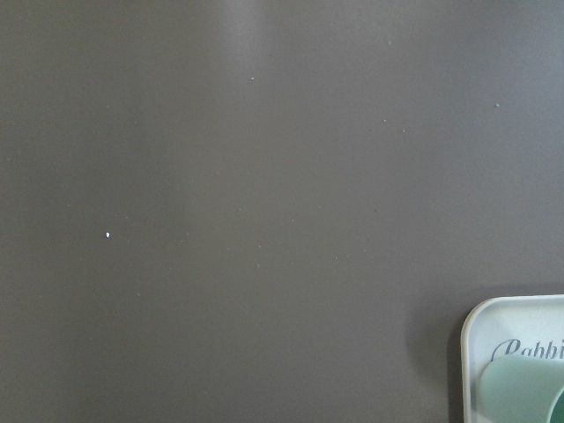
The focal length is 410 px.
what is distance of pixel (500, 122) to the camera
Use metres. Pixel (500, 122) sits about 0.333 metres away.
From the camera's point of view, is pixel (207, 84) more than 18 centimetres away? Yes.
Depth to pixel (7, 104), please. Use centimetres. Its depth is about 28.1 centimetres.
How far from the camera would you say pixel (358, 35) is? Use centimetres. The camera is 32.0 centimetres from pixel (358, 35).
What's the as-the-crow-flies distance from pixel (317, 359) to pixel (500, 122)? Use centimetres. Around 23.9 centimetres.
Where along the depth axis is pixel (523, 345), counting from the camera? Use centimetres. Around 32.4 centimetres.
